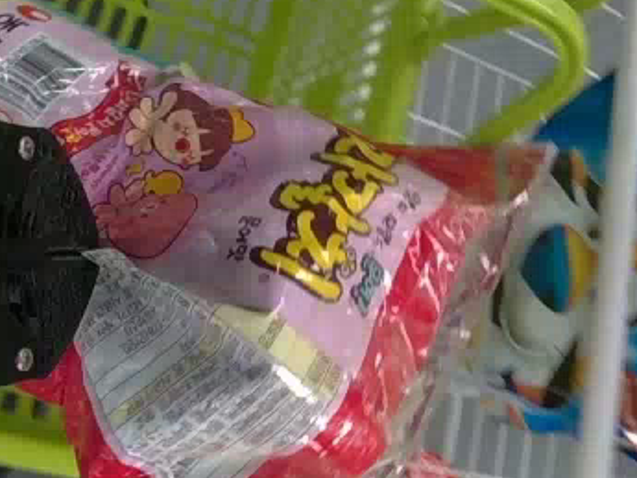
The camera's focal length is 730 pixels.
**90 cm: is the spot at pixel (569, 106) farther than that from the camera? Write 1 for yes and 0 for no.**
0

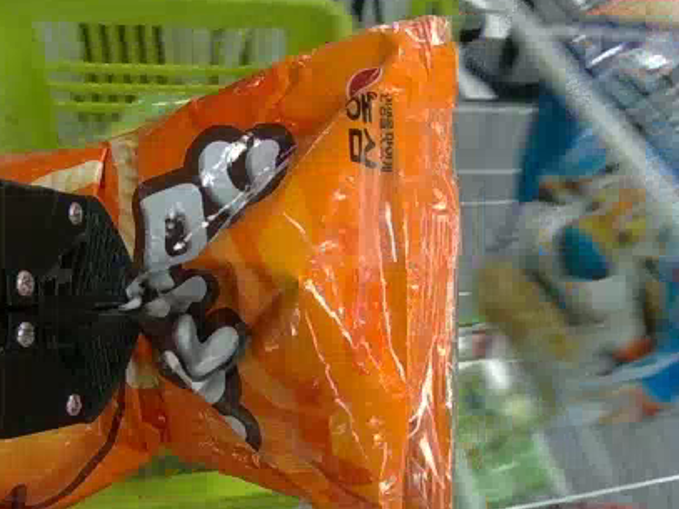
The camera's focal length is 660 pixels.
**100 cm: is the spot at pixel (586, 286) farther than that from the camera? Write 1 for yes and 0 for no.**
0

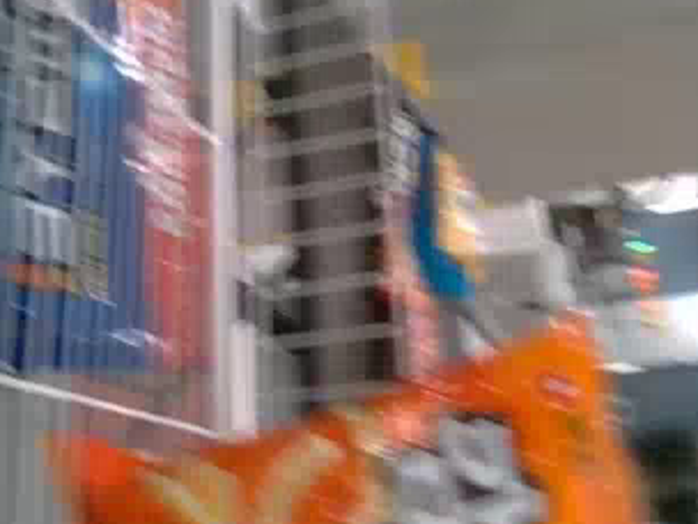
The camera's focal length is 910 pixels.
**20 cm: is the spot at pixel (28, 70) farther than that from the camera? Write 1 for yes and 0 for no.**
1

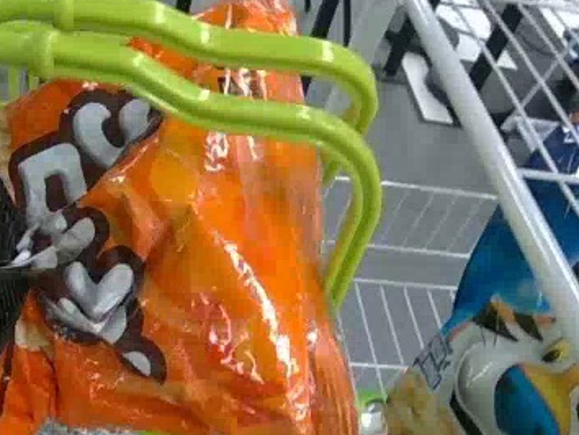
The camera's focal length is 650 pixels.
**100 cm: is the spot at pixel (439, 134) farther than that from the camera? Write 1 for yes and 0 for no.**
1

